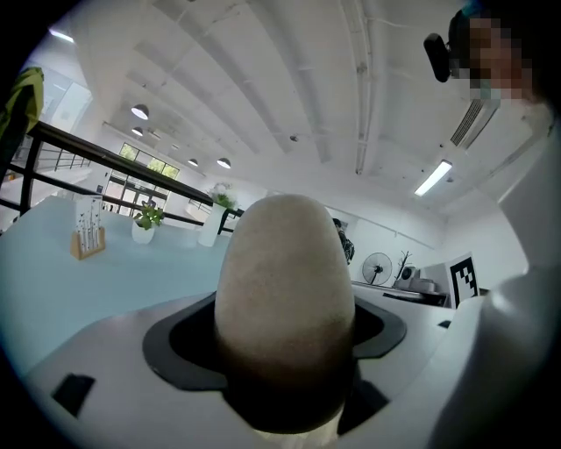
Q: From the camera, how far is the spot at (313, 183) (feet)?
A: ~13.2 feet.
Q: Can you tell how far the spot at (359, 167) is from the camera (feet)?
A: ~10.3 feet.
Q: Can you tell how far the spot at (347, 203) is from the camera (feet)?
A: ~11.5 feet.
